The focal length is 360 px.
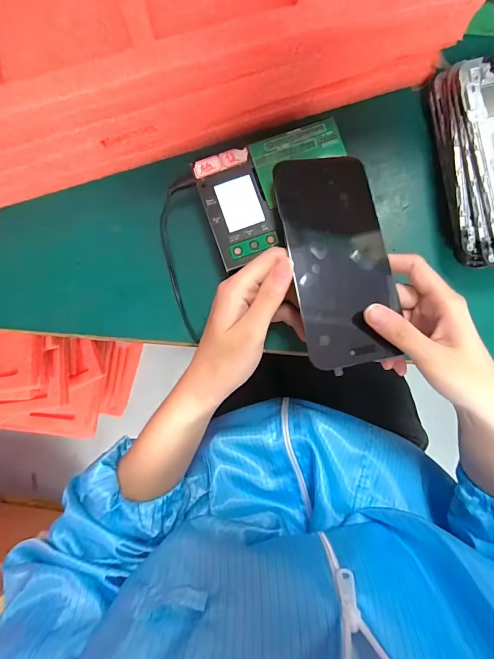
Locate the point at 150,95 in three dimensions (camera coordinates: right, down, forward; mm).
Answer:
(-62, -156, 227)

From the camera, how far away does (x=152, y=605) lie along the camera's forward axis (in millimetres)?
254

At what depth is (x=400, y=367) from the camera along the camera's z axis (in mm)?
270

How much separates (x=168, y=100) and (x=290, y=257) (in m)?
0.14

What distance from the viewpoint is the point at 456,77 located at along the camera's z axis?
0.23 meters

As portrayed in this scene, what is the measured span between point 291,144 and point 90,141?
15.4 centimetres

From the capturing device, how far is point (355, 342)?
0.24 metres

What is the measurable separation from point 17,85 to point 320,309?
0.779ft

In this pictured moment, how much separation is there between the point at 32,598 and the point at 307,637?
209mm

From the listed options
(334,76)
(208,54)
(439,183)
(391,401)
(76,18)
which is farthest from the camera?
(391,401)

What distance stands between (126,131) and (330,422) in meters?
0.33

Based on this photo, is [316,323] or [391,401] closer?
[316,323]

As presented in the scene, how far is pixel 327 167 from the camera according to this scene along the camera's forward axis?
0.835 feet

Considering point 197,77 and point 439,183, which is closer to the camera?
point 197,77

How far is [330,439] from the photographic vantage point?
380 millimetres

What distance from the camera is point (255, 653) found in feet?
0.73

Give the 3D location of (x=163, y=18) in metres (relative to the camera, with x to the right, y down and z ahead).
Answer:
(-0.052, -0.199, 0.212)

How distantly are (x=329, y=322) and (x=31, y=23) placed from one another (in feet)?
0.92

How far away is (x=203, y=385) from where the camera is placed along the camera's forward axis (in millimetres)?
261

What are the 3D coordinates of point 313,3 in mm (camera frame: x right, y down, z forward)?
(42, -204, 194)

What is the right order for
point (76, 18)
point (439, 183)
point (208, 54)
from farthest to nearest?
point (439, 183)
point (76, 18)
point (208, 54)

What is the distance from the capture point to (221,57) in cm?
20.7

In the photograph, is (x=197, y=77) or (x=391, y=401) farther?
(x=391, y=401)
